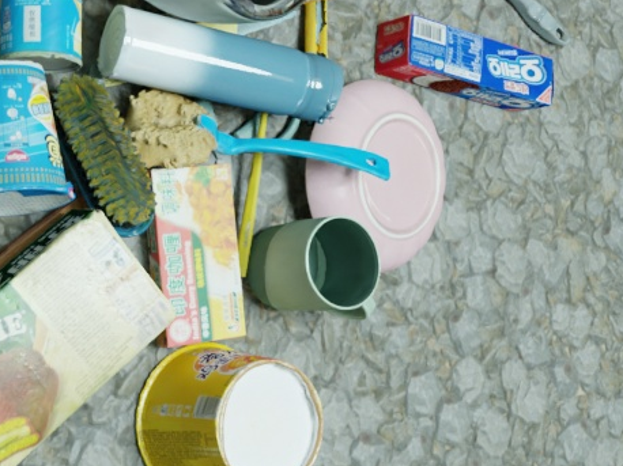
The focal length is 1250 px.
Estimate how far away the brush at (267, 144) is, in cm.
110.0
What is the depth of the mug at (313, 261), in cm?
113.3
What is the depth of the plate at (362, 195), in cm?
121.7
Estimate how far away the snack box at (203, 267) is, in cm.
110.1
